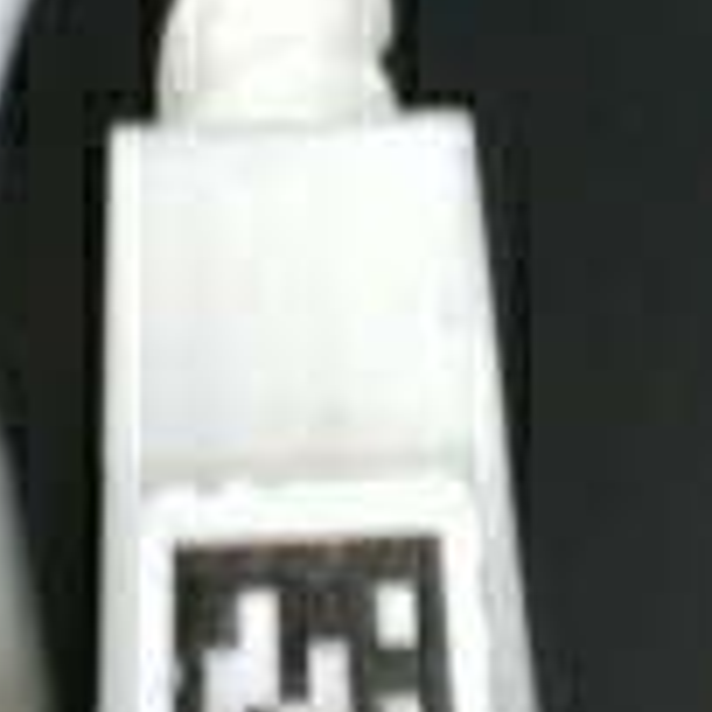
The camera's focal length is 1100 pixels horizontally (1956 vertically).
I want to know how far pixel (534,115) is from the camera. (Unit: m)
0.166 meters, roughly.
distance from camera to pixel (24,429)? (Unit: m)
Around 0.157 meters.
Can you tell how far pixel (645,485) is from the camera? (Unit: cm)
Pixel (645,485) sits about 14.6 centimeters away.
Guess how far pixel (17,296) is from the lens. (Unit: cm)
Roughly 16.5 centimeters.
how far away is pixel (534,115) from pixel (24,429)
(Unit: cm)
I get 7.9 centimeters.
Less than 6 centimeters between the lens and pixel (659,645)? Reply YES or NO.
NO
